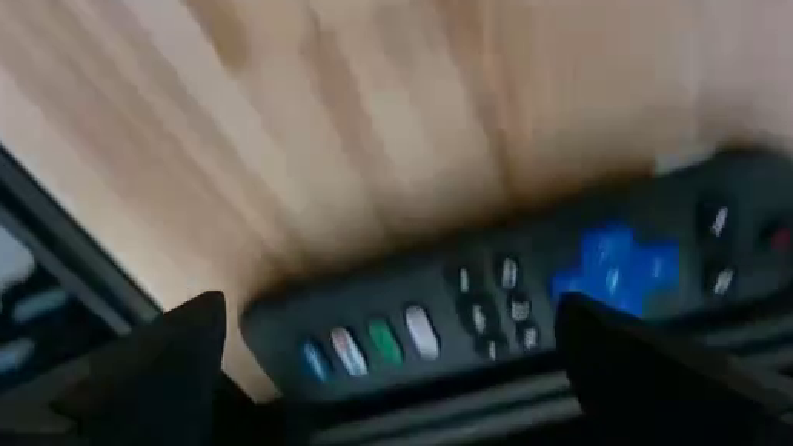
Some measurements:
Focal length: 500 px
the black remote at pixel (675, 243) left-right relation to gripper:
right
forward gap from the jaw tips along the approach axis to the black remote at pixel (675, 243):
0.02 m
